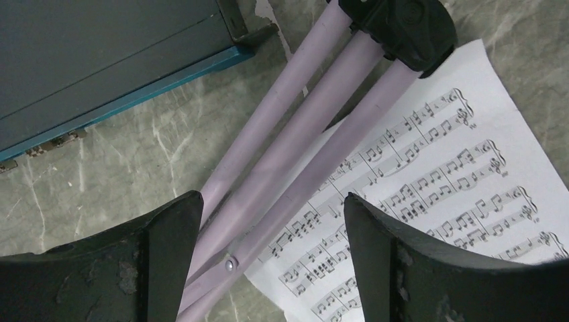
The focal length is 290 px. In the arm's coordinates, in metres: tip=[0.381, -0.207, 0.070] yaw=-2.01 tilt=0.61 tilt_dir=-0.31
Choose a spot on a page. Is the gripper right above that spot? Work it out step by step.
Page: at (449, 167)
Going straight down, the gripper lands at: (276, 182)
Error right in the image ≈ 0.111 m
Error up in the image ≈ 0.004 m
Image right, in the arm's axes = (cos(yaw), sin(yaw)) = (cos(-2.01), sin(-2.01)) = (-0.425, -0.905)
Image up, in the arm's axes = (-sin(yaw), cos(yaw)) = (0.905, -0.425)
Move = error right · image right + error up · image up = 0.111 · (-0.425, -0.905) + 0.004 · (0.905, -0.425) = (-0.044, -0.102) m
Target = tip + move = (0.381, -0.207) + (-0.044, -0.102) = (0.337, -0.309) m
Length of the move = √((-0.044)² + (-0.102)²) = 0.111 m
Lined up (within 0.02 m)? 0.111 ≥ 0.02, so no
